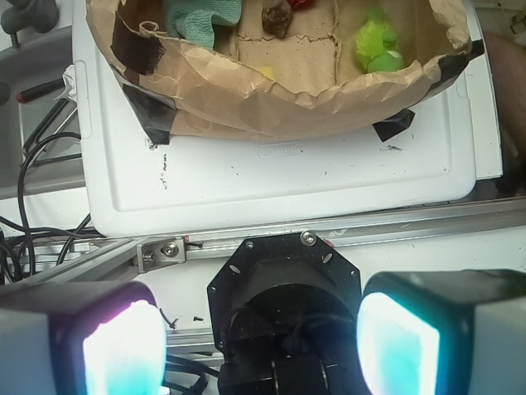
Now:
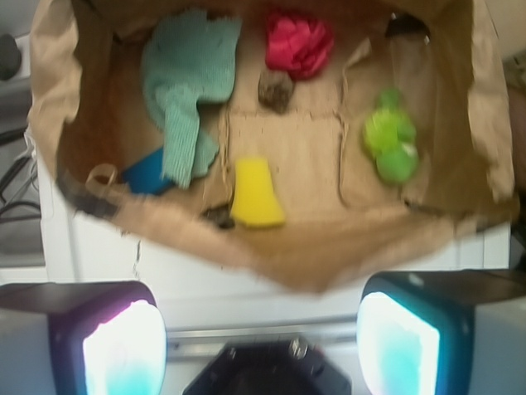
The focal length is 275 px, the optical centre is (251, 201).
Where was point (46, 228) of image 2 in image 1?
[86, 146]
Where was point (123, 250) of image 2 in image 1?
[152, 160]
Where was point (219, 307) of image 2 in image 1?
[237, 206]
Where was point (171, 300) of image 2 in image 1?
[195, 202]
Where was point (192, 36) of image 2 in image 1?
out of view
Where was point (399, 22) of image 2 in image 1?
out of view
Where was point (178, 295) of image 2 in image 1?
[201, 196]
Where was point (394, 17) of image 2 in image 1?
out of view
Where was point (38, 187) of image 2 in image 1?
[76, 112]
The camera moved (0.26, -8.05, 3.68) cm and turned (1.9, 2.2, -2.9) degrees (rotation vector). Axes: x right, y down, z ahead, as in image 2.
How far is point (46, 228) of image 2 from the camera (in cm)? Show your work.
In image 1: (86, 146)
Lens distortion: too large to triangulate
Depth ≈ 23.5 cm
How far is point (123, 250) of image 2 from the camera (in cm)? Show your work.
In image 1: (152, 160)
Lens distortion: small
Without the rotation = (152, 160) rotated by (-1.9, -2.2, 2.9) degrees = (142, 163)
Parallax in y = 163 - 250 = -87 px
Pixels from centre = 163 - 201 = -38 px
Depth = (focal length * move down - pixels from centre * move ahead) / parallax = (275 * (-8.05) - (-38) * 3.68) / (-87) = (-2213.75 - (-139.84)) / (-87) = -2073.91 / (-87) = 23.8 cm
